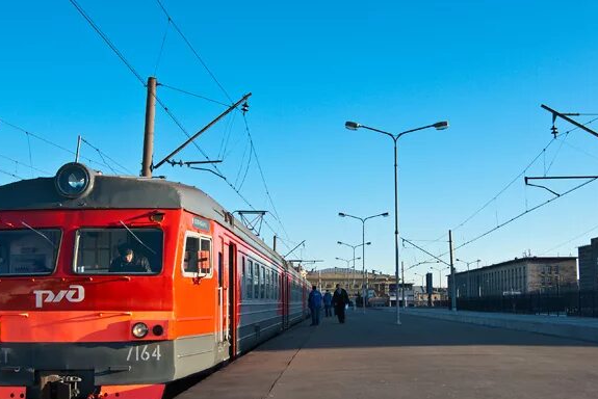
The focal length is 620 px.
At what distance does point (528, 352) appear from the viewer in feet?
43.4

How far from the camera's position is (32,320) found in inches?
283

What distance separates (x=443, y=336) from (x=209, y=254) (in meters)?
12.9

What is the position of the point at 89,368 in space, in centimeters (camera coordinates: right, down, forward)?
(-234, 190, 696)

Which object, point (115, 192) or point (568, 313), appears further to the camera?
point (568, 313)

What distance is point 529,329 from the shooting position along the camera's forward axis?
22.4 metres

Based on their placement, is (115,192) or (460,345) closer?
(115,192)

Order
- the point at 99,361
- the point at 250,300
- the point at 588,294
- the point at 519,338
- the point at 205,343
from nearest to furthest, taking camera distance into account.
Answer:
the point at 99,361 < the point at 205,343 < the point at 250,300 < the point at 519,338 < the point at 588,294

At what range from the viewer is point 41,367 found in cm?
698

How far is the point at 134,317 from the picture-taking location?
7.22 metres

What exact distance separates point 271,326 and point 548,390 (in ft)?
38.5

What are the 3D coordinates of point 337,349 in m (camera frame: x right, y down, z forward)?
(0.92, 3.59, 14.66)

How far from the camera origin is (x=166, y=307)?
7358mm

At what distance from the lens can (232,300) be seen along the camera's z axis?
37.1 ft

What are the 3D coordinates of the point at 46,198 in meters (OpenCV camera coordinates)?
(-3.16, 0.00, 7.89)

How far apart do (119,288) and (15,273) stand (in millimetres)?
1346

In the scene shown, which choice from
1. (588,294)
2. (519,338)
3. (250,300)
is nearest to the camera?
(250,300)

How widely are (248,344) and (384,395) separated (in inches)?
241

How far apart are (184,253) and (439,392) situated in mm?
3847

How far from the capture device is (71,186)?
7810 millimetres

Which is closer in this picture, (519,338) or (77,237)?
(77,237)

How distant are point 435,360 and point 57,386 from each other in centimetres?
759

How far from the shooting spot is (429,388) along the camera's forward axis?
8533mm
